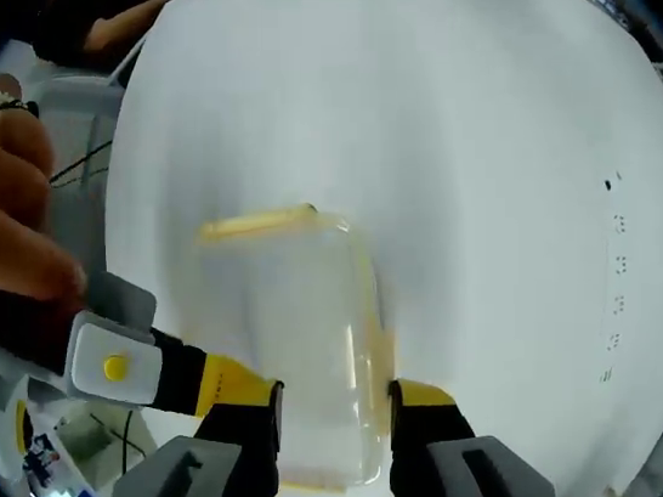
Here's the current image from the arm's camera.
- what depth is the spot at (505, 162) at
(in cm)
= 16.5
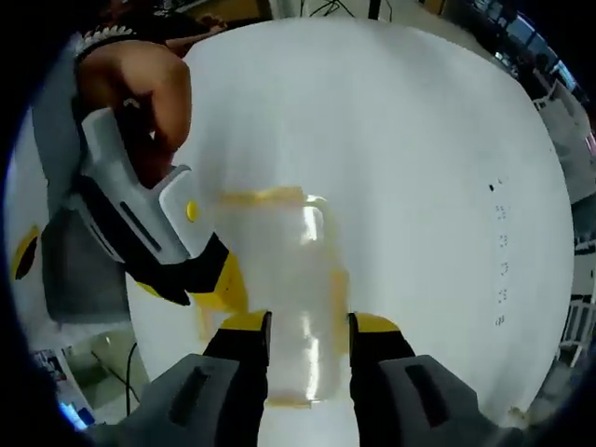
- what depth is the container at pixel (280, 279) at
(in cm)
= 20.4
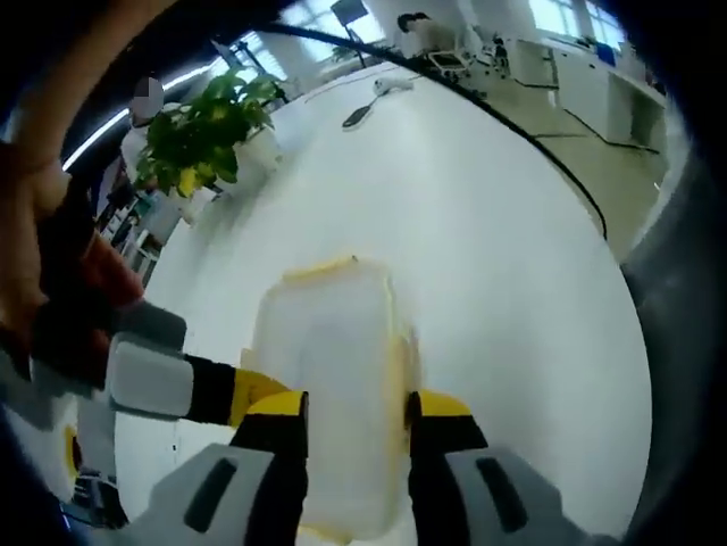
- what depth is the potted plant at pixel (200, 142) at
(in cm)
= 33.4
